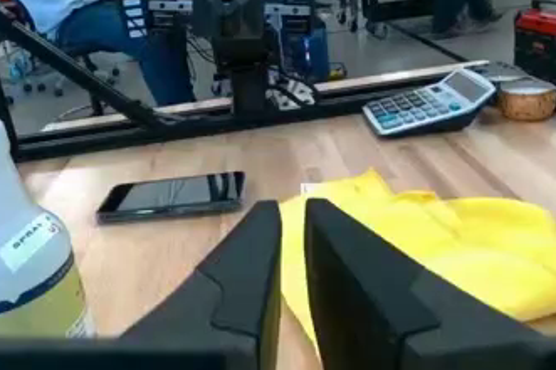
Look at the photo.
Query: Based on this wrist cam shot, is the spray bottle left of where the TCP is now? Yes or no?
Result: yes
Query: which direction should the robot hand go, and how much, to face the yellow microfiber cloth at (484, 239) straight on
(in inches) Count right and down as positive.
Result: [6.6, 6.3]
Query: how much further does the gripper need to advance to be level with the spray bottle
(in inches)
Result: 3.9
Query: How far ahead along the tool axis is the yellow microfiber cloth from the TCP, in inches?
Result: 10.3
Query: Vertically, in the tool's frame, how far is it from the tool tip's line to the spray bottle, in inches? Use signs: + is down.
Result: 3.3
